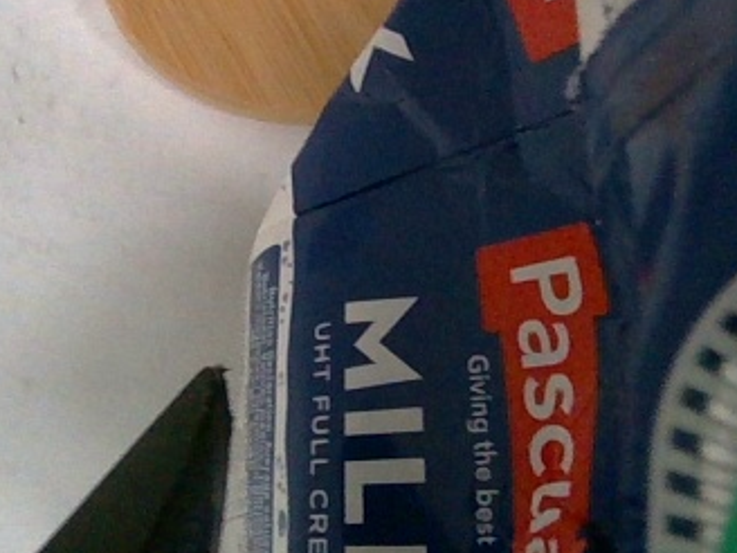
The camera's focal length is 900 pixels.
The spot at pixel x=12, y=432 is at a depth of 8.7 inches.
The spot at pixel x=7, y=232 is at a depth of 9.4 inches.
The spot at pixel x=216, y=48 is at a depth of 9.8 inches.
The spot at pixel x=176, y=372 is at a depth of 9.1 inches.
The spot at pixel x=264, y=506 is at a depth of 4.9 inches.
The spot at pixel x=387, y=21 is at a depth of 4.2 inches.
